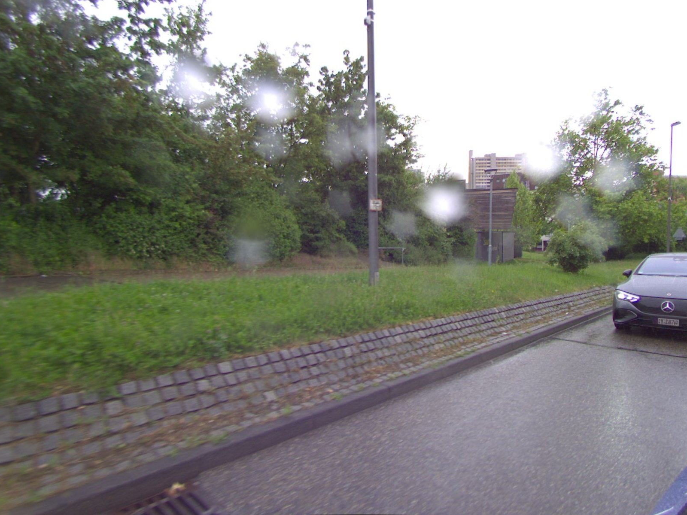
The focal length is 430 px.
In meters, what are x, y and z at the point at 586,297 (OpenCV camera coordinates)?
(6.31, 1.01, 10.82)

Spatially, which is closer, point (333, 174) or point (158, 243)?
point (158, 243)

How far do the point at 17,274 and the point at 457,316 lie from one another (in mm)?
8376

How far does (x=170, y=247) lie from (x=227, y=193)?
95.5 inches

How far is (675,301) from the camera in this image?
7083 mm

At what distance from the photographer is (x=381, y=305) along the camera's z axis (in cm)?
581

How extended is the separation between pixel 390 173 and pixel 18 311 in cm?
2011

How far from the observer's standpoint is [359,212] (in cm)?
2298

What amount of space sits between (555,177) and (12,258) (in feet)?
128

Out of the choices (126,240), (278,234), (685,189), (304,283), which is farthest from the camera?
(685,189)

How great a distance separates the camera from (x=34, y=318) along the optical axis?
3.59 m

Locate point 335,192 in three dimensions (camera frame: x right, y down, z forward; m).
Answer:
(-0.45, -3.65, 24.98)

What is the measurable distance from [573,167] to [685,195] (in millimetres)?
8630

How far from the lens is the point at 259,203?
14497 millimetres

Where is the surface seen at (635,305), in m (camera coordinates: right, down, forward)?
(5.27, 0.83, 7.49)

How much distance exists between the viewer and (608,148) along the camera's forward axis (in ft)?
124

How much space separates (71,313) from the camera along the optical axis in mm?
3888

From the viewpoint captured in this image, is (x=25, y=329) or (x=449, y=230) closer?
(x=25, y=329)

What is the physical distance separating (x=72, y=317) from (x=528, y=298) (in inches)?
310

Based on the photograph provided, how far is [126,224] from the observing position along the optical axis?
10742 mm

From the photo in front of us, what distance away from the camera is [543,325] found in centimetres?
763

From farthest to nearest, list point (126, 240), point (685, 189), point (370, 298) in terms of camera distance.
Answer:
point (685, 189)
point (126, 240)
point (370, 298)

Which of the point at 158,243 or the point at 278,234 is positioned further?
the point at 278,234
